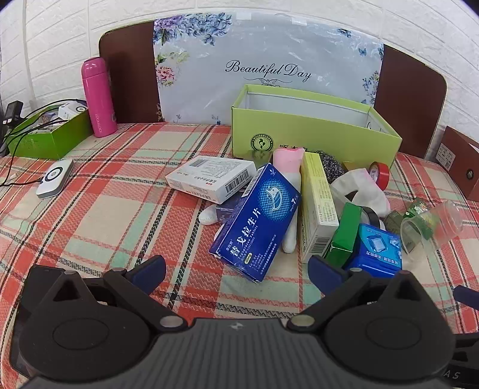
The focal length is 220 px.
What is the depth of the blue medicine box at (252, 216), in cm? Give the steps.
Physical span: about 6.0 cm
Edge pixels: (235, 205), (284, 237)
Apparent span = sqrt((284 - 235)^2 + (237 - 205)^2) = 59 px
Depth = focal length * physical span / apparent span = 220 * 6.0 / 59 = 22.4 cm
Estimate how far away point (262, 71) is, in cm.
39.4
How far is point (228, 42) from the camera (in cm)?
36.0
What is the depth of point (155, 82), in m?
0.433
